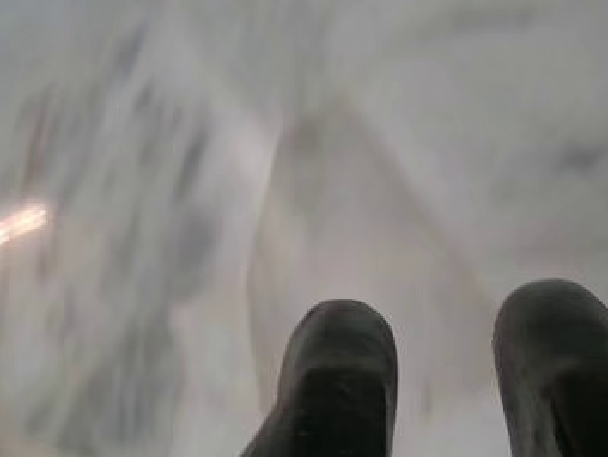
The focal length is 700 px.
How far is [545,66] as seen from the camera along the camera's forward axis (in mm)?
687

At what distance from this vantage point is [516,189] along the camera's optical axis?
67.3 cm

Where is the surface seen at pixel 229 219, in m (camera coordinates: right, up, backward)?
(-0.080, 0.009, -0.785)

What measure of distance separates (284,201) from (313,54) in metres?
0.16

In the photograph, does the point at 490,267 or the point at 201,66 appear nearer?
the point at 490,267

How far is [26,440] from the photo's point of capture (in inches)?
33.55

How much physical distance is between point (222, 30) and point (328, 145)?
0.20 meters

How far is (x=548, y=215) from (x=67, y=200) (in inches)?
21.71

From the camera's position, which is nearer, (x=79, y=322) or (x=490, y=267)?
(x=490, y=267)

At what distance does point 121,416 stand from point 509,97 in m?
0.54

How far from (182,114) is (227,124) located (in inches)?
2.33

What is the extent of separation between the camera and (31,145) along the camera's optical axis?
90.9 cm

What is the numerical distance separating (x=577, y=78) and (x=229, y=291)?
1.372 ft

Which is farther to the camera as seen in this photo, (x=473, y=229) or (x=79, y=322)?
(x=79, y=322)

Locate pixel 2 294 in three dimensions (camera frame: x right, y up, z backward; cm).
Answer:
(-35.7, -8.2, -88.8)

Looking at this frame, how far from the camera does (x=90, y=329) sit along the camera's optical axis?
0.83 metres

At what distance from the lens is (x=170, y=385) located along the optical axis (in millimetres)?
779

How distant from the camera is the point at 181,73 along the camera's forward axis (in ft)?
2.77

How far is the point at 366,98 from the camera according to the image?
0.75 meters

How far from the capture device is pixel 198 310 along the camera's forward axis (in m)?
0.78

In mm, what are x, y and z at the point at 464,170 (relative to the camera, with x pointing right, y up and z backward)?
(159, 57, -696)
